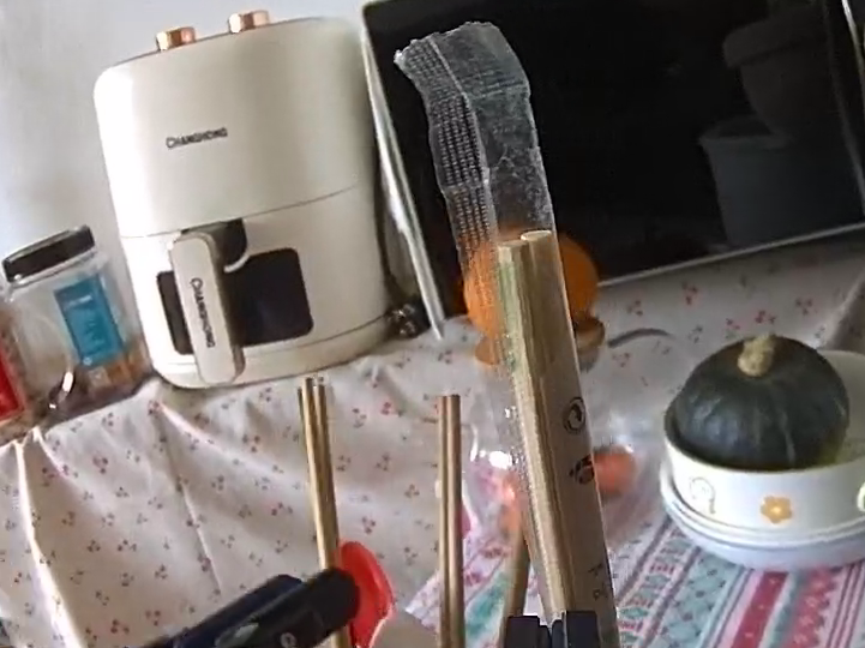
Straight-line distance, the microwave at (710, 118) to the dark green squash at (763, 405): 26.0 centimeters.
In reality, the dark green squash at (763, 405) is 10.5 centimeters wide.
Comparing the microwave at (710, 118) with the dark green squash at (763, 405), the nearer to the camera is the dark green squash.
